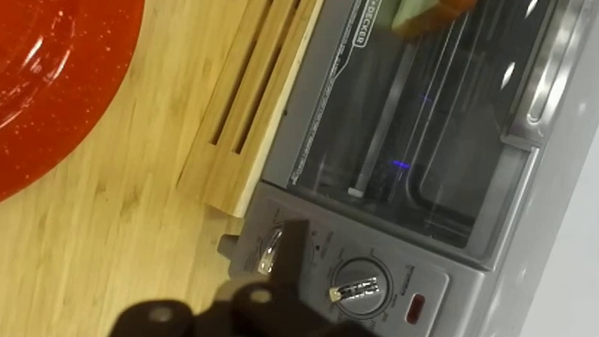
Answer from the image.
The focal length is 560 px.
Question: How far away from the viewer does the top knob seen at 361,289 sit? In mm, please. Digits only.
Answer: 368

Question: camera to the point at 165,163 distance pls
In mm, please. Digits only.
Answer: 438

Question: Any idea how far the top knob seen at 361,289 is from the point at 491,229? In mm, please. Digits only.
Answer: 94

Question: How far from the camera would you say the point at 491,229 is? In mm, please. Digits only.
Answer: 356

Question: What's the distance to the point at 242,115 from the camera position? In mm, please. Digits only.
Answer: 429

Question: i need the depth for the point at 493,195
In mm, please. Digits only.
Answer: 357

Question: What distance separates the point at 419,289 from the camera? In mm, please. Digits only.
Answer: 363

